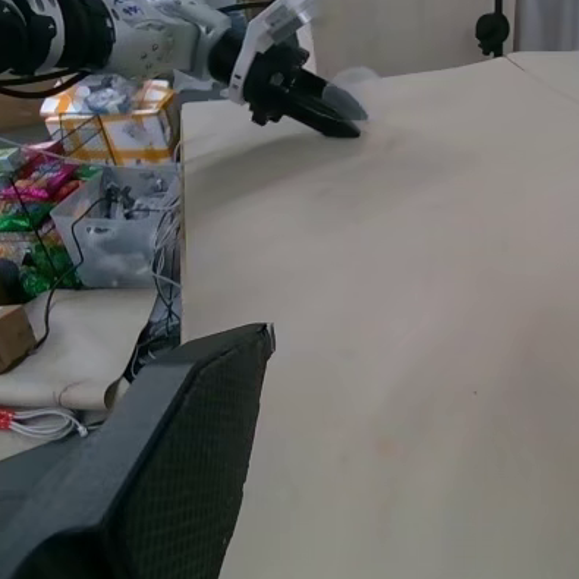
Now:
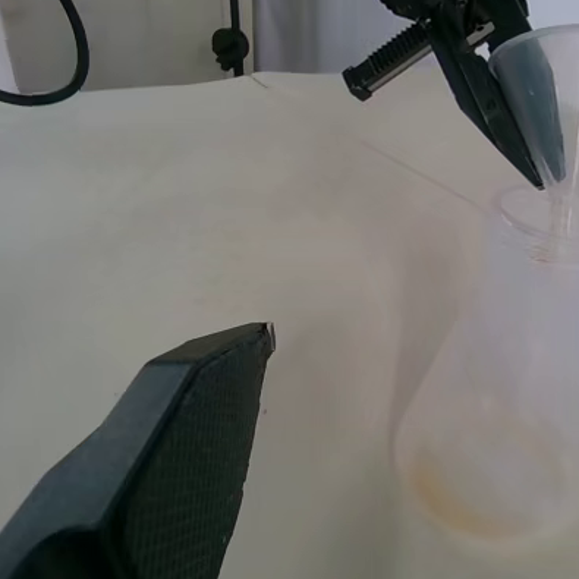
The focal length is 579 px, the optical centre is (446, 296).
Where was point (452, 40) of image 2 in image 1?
moved
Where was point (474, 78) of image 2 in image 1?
moved
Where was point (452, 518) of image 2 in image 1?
out of view
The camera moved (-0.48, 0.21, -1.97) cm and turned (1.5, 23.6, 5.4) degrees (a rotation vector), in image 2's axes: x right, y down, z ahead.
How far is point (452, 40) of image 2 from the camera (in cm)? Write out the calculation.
Same point in image 1: it moved, so can't triangulate
Depth: about 23.7 cm
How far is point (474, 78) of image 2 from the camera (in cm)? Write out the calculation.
Same point in image 1: it moved, so can't triangulate
Depth: about 23.6 cm
